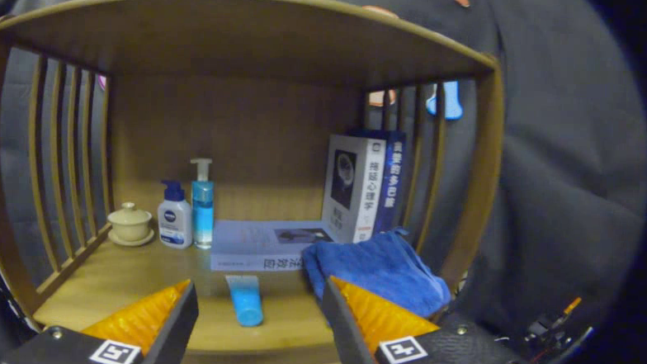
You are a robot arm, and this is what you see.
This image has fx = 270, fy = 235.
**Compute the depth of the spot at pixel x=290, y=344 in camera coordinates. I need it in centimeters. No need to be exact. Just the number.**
25

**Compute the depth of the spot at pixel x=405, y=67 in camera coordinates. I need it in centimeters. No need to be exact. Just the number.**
37

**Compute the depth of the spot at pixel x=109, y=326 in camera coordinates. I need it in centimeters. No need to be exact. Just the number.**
7

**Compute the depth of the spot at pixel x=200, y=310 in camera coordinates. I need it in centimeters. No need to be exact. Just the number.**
28

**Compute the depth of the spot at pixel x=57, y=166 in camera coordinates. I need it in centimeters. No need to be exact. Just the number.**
23

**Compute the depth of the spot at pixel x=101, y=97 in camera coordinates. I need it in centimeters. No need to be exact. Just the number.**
37

